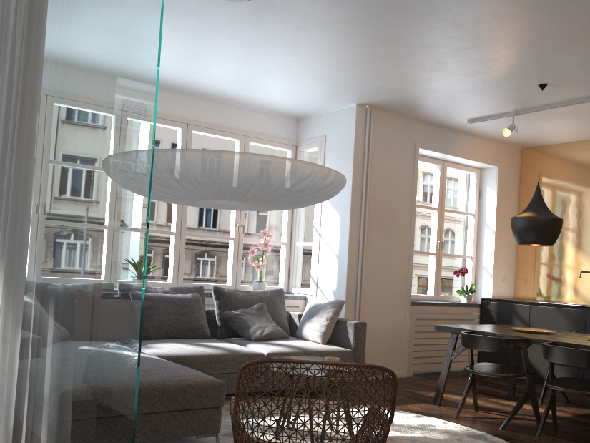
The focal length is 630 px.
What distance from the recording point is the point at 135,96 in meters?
2.13

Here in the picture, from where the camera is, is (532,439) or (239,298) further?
(239,298)

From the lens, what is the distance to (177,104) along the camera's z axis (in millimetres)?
6283

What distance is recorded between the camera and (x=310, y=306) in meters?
5.94

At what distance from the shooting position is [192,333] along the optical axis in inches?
209

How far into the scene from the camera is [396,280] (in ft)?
22.2

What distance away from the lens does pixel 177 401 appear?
3431mm

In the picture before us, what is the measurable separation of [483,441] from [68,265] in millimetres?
3048

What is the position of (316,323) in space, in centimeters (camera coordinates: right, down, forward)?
(19, 93, 574)

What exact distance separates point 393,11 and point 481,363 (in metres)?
2.85

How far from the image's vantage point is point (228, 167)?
10.5ft

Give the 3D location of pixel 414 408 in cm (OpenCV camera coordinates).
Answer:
(98, 154, 520)

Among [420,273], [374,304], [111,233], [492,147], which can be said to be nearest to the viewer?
[111,233]

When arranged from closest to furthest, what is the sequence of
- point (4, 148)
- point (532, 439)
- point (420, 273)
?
1. point (4, 148)
2. point (532, 439)
3. point (420, 273)

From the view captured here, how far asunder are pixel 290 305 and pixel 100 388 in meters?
4.58

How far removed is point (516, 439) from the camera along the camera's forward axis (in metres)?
4.37

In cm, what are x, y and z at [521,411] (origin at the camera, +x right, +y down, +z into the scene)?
(192, 161, 538)

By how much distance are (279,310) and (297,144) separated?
2.03m

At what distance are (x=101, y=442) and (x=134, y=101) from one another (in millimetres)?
1167

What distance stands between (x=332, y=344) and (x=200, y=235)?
176 centimetres

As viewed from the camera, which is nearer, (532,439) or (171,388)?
(171,388)

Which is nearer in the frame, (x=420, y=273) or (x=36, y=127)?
(x=36, y=127)

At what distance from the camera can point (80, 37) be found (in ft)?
8.71
